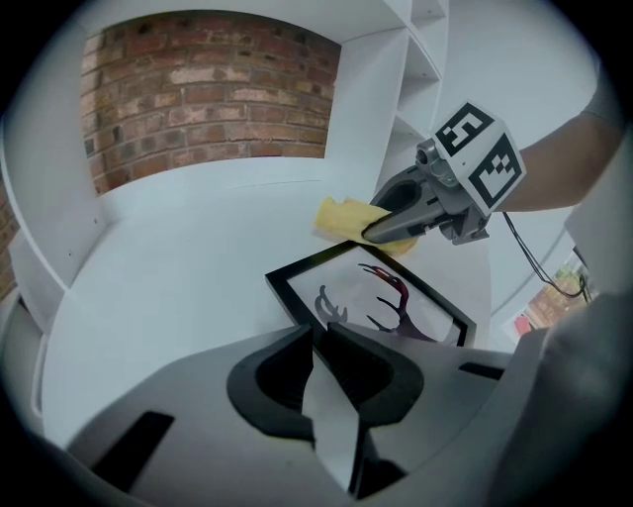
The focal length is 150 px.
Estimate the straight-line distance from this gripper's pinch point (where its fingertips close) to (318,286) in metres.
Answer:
0.04

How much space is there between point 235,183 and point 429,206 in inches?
17.24

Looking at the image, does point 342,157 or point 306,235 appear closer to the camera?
point 306,235

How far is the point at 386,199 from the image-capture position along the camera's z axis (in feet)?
0.61

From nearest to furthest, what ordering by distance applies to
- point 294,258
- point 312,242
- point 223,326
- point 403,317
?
1. point 223,326
2. point 403,317
3. point 294,258
4. point 312,242

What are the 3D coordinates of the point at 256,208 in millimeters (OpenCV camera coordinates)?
(-120, -87, 278)

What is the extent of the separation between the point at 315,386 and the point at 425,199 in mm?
197

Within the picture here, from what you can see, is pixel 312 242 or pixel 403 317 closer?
pixel 403 317

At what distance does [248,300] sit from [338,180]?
0.46 metres

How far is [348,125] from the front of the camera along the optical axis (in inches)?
14.11

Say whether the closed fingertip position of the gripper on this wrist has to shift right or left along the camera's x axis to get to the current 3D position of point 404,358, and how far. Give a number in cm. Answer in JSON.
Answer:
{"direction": "right", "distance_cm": 2.7}

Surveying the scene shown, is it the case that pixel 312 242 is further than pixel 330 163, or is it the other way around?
pixel 330 163

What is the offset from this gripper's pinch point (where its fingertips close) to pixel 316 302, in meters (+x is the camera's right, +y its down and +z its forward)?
(-0.009, -0.008, 0.020)

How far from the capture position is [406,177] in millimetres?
167

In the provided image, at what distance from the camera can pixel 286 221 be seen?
249 mm

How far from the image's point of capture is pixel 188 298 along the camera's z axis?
0.12 m

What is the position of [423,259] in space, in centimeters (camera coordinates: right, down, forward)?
(17.3, 1.2, 21.4)

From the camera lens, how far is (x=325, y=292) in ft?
0.46

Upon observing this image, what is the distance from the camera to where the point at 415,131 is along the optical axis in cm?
33.6

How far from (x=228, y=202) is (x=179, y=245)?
0.16 m

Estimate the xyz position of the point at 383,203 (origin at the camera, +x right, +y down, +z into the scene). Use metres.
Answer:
(0.089, -0.066, 0.188)

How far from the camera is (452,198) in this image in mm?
112

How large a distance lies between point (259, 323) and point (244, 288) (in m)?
0.04

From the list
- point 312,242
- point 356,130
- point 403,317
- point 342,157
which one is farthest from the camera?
point 342,157

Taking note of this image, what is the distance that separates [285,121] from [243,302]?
0.55 metres

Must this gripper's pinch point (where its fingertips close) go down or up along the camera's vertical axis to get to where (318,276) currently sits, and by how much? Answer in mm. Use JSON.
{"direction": "up", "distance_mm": 28}

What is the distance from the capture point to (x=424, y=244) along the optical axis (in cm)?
25.5
